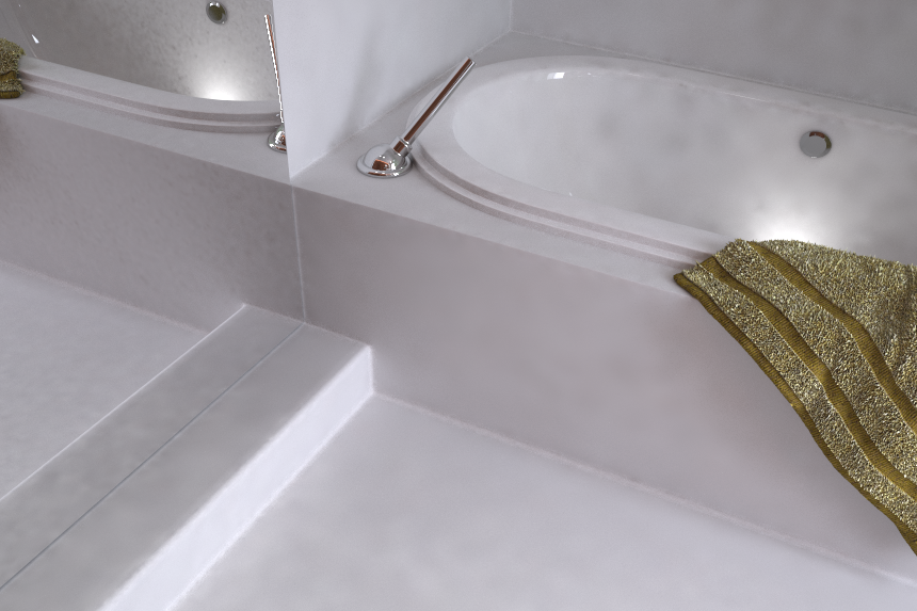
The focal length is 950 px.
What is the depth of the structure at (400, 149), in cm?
188.4
